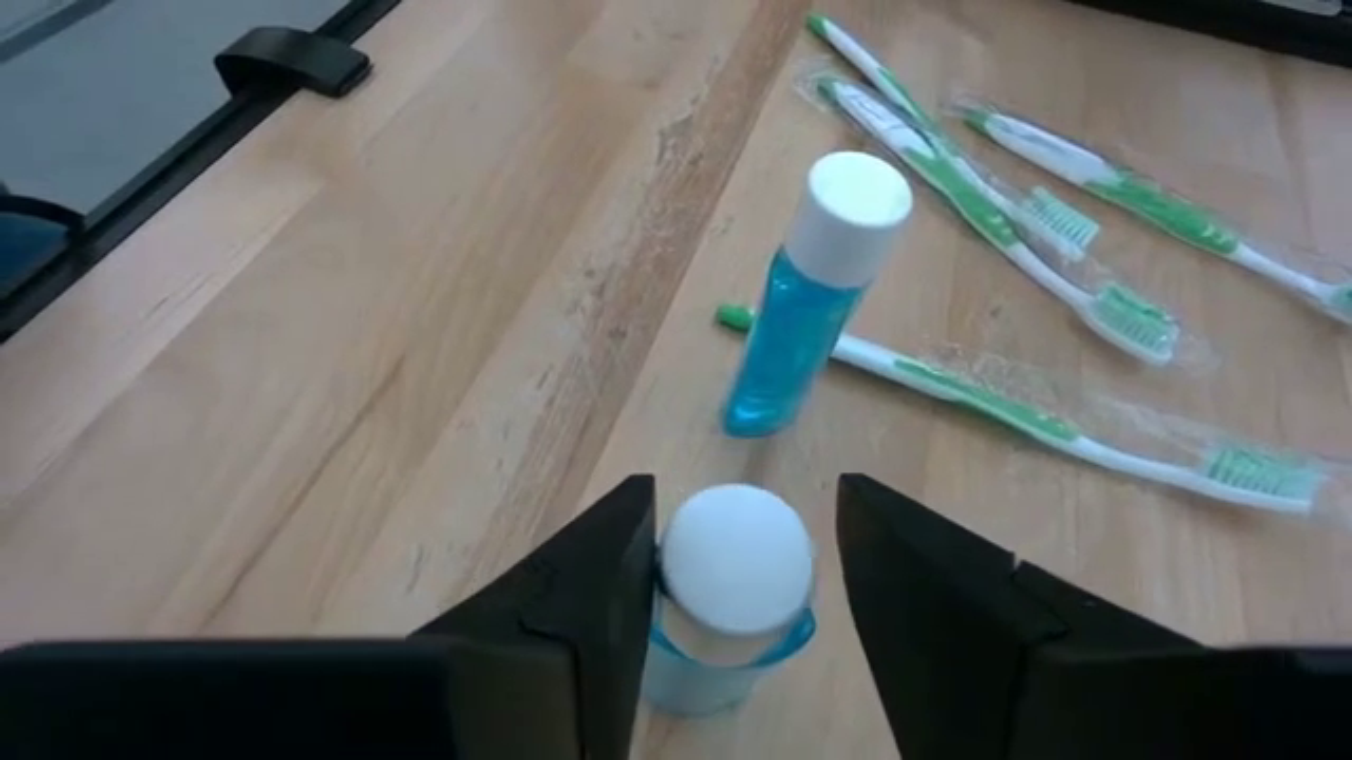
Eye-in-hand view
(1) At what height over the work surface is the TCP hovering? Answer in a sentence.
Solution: I'd estimate 8.1 centimeters.
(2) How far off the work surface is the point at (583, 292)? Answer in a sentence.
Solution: Its height is 0.0 centimeters.
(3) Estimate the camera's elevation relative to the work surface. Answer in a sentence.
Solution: The camera is at 18.2 centimeters.
